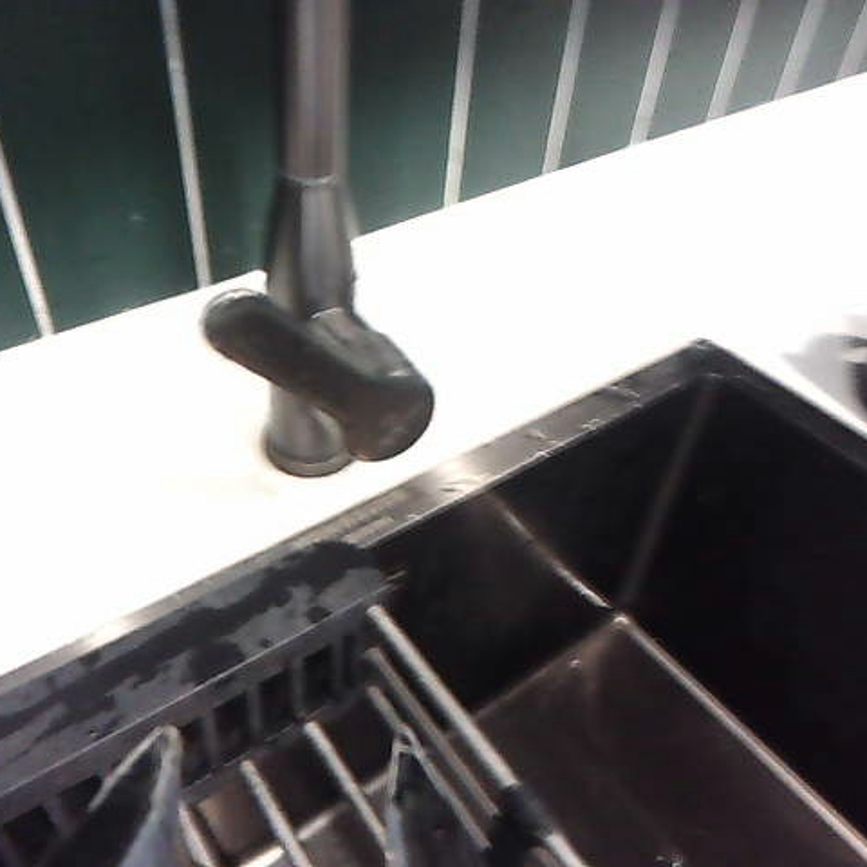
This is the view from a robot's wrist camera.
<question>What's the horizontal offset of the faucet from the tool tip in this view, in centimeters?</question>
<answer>Right 0.1 centimetres</answer>
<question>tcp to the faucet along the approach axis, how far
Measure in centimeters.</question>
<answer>19.5 centimetres</answer>
